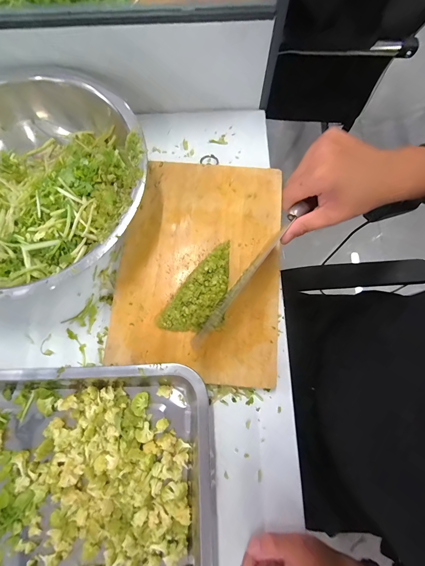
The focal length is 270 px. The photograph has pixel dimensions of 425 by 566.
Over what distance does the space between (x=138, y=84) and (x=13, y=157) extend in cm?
22.4

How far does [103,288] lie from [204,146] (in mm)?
273

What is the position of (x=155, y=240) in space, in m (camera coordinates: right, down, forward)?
(-0.081, -0.059, 0.385)

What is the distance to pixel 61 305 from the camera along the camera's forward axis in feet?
1.26

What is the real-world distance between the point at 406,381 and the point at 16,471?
1.949 feet

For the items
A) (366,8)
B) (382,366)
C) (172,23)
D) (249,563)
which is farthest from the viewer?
(366,8)

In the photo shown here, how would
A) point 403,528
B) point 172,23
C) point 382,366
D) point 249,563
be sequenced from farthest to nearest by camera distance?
1. point 382,366
2. point 403,528
3. point 172,23
4. point 249,563

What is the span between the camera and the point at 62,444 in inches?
13.01

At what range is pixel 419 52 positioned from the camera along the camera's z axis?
138.0 centimetres

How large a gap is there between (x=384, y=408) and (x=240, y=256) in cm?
37.5

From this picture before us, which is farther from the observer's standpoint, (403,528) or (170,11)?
(403,528)

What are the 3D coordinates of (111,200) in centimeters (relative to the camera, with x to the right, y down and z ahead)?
(-13.4, -11.0, 36.4)

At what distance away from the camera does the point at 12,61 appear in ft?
1.22

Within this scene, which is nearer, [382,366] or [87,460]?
[87,460]

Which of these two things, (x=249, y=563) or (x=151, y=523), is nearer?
(x=249, y=563)

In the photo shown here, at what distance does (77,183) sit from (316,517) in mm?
612

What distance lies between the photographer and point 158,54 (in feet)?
1.22

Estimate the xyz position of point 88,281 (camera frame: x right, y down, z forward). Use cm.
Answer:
(-17.7, -0.2, 39.0)

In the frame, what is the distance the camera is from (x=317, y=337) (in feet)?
1.73

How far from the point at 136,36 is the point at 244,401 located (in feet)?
1.60

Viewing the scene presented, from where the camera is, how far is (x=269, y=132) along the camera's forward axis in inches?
52.38

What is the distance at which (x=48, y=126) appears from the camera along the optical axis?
15.17 inches

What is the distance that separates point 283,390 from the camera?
13.99 inches
